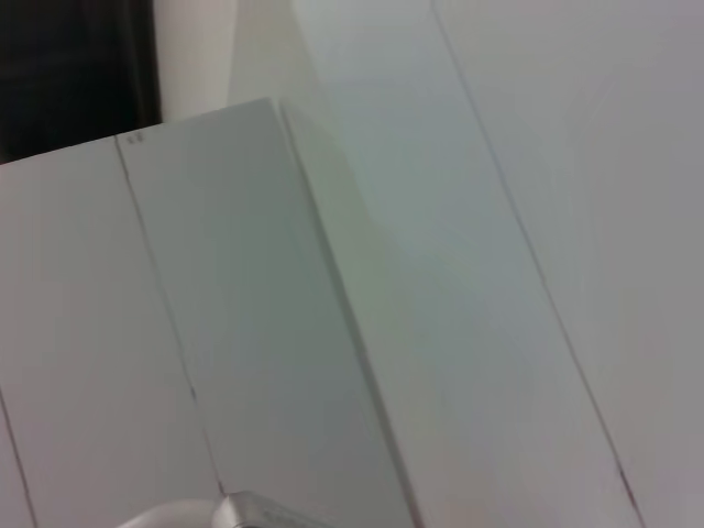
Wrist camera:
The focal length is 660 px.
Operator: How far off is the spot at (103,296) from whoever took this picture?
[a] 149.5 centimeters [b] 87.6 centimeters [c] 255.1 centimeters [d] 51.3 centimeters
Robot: a
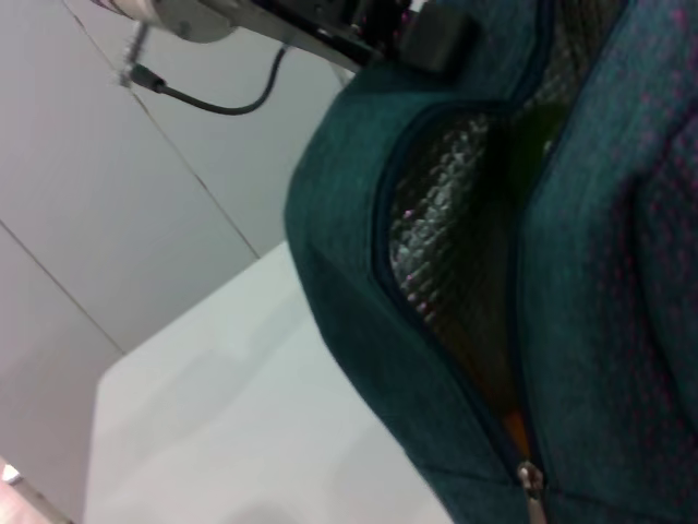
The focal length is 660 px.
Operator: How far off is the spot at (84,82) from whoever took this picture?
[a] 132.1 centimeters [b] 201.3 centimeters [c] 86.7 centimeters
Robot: a
